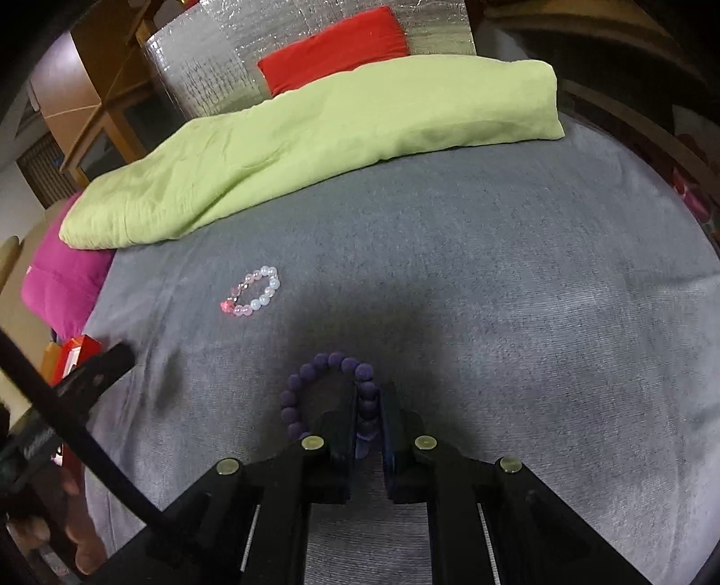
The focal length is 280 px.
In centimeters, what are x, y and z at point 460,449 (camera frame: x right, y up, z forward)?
(4.3, -6.0, 10.9)

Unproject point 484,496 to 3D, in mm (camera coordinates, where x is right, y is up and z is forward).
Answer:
(35, -52, 63)

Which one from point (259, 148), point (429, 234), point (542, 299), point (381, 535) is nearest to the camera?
point (381, 535)

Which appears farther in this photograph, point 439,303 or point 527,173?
point 527,173

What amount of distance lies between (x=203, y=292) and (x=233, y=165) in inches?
6.81

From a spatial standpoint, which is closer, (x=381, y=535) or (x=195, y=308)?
(x=381, y=535)

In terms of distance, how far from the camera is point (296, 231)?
0.768 feet

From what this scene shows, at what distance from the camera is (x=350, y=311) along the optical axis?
16.8 cm

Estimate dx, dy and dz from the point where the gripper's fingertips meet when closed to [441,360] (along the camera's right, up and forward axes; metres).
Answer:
(0.038, 0.015, 0.007)

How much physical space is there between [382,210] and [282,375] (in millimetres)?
148

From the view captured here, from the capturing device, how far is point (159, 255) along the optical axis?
334 millimetres

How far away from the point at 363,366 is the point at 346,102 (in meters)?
0.302

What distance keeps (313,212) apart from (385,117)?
12.9 cm

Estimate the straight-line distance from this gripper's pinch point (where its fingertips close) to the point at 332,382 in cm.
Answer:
2.4

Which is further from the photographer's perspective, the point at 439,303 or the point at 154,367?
the point at 154,367

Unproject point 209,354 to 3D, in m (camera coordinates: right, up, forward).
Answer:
(-0.117, -0.028, 0.184)

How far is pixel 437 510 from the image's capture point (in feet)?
0.170

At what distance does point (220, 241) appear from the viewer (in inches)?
10.96

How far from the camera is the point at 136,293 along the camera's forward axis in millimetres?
302

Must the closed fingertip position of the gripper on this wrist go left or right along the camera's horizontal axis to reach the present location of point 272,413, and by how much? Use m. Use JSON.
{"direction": "left", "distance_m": 0.052}

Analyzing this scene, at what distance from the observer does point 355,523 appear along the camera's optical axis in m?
0.100

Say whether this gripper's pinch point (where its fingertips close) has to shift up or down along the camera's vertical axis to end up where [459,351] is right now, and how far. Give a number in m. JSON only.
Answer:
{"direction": "up", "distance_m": 0.019}

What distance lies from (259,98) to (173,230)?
2.163ft

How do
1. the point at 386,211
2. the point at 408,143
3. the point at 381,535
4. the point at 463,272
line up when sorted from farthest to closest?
1. the point at 408,143
2. the point at 386,211
3. the point at 463,272
4. the point at 381,535

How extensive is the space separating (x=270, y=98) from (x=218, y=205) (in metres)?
0.621

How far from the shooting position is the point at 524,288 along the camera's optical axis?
0.472ft

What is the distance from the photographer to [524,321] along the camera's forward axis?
13.3 centimetres
